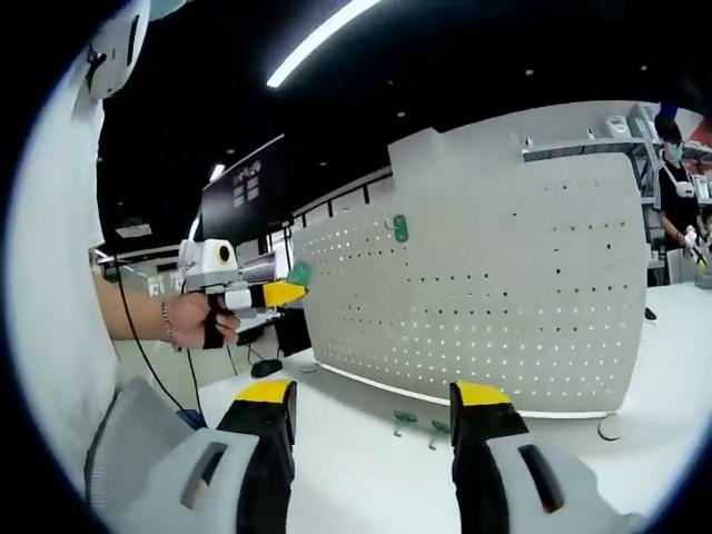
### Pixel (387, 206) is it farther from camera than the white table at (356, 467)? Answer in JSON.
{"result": true}

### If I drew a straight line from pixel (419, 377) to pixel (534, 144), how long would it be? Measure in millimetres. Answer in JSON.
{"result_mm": 2361}

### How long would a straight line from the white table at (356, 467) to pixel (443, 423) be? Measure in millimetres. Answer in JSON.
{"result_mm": 143}

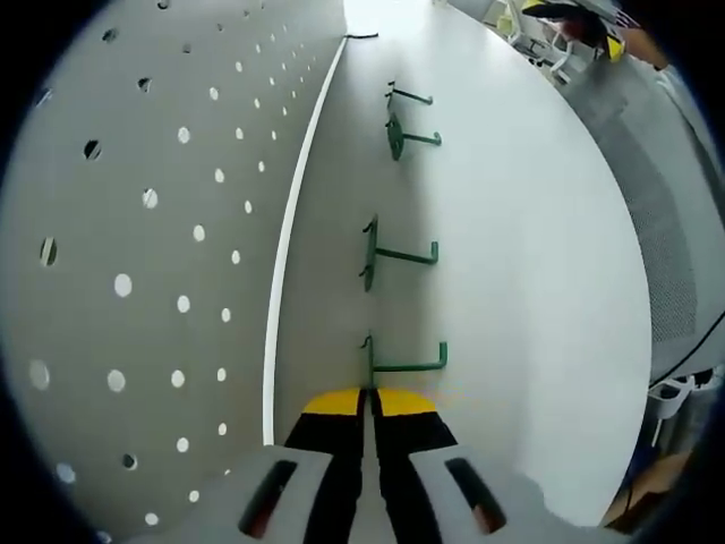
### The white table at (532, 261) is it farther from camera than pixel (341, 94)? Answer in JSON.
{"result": false}

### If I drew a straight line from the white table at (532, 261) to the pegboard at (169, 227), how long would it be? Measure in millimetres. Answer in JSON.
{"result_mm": 191}

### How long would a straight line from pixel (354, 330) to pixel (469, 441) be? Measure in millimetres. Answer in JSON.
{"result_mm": 99}

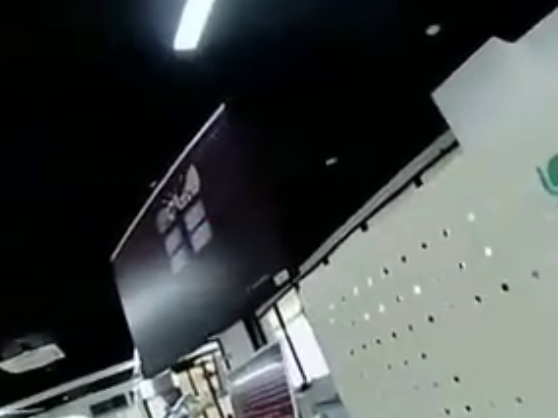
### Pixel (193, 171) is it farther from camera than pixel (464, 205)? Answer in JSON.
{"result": true}

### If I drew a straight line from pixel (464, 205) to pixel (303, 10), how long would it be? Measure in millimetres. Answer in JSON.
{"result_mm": 2476}

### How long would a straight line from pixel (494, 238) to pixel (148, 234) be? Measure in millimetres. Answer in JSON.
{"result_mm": 832}

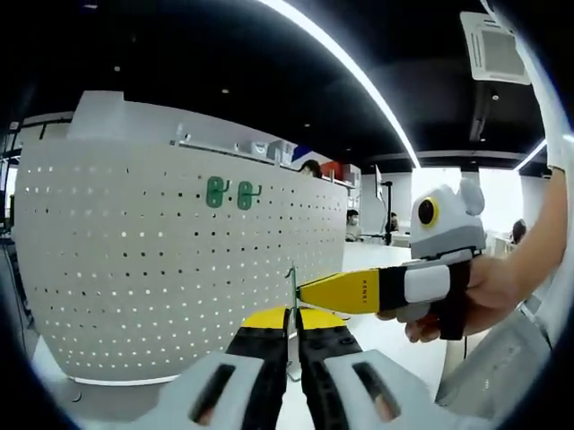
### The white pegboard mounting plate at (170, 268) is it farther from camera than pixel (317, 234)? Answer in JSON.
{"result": false}

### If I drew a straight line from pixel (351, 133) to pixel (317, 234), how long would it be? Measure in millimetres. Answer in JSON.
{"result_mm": 3799}

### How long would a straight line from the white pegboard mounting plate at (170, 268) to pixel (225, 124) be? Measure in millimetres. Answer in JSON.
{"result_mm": 3020}

